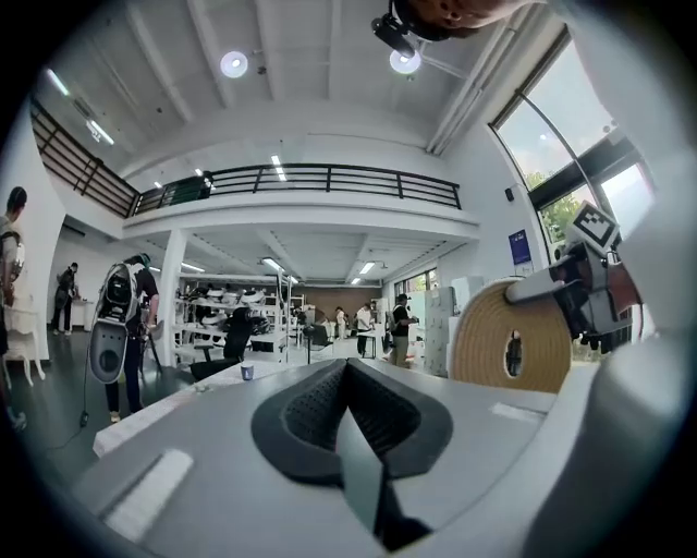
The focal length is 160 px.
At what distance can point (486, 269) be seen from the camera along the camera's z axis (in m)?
2.357

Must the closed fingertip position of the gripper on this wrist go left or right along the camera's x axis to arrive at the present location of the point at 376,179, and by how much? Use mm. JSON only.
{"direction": "right", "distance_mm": 501}

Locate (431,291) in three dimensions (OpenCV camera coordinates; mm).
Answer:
(1814, 301, 3341)

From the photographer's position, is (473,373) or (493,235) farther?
(493,235)

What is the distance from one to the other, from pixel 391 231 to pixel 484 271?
1827 mm

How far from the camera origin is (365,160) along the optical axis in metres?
2.855

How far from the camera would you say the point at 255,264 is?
5139 millimetres

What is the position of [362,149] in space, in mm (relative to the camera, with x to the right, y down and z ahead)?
(288, -2670, 2917)

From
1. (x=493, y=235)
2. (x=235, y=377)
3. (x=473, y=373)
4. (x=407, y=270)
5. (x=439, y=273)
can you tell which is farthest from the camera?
(x=407, y=270)

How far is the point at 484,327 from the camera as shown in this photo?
18.8 centimetres

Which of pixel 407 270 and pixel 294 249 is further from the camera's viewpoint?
pixel 407 270

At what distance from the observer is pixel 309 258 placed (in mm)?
4693

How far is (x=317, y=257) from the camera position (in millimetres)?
4576

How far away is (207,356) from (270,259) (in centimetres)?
265.1

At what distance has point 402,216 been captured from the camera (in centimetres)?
235.7

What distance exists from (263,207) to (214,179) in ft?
5.701

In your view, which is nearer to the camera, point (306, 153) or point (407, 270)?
point (306, 153)

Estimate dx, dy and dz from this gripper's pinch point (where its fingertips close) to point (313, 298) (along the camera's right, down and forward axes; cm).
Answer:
(-132.1, 70.9, 591.3)

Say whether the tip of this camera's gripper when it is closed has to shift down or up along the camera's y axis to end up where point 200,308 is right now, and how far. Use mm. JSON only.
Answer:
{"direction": "down", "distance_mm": 544}

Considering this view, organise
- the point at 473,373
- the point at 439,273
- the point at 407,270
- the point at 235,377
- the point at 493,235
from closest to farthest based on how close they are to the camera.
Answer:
1. the point at 473,373
2. the point at 235,377
3. the point at 493,235
4. the point at 439,273
5. the point at 407,270

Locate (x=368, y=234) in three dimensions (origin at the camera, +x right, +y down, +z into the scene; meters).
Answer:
(0.363, -0.767, 2.869)

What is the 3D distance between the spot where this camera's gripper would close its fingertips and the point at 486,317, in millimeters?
202

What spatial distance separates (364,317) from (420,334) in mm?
1810

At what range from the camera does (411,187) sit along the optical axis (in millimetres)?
2747

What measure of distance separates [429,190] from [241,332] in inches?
151.36

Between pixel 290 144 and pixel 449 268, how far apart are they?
574.5 centimetres

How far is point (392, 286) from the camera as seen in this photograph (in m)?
5.733
